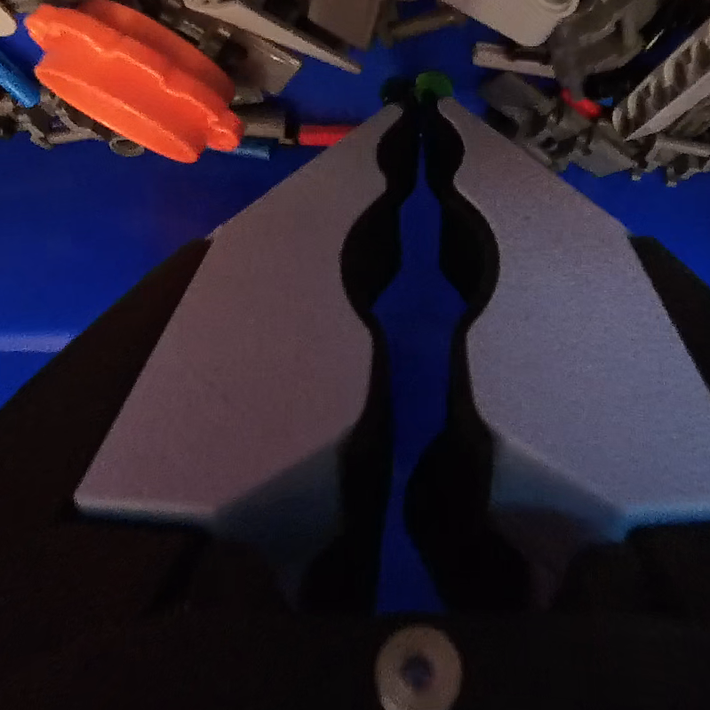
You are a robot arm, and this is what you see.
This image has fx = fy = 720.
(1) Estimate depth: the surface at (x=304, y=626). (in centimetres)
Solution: 5.9 centimetres
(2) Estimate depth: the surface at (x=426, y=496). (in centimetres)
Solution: 13.4 centimetres
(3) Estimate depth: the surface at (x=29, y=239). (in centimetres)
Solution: 15.7 centimetres
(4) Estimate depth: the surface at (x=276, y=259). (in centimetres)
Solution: 9.3 centimetres
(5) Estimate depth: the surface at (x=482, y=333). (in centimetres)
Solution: 8.2 centimetres
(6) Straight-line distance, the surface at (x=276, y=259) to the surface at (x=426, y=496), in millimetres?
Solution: 59 millimetres
